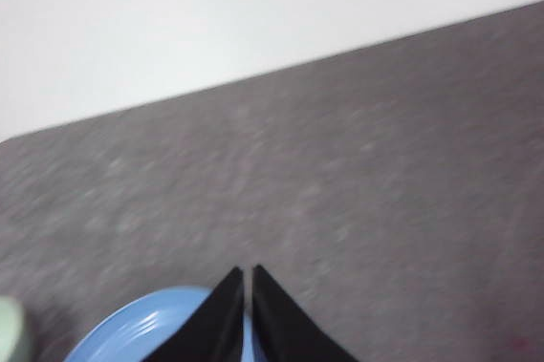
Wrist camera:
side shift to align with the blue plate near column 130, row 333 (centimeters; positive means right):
-10.9
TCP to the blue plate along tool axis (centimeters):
22.4
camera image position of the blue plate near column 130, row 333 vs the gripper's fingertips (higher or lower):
lower
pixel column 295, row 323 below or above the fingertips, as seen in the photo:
below
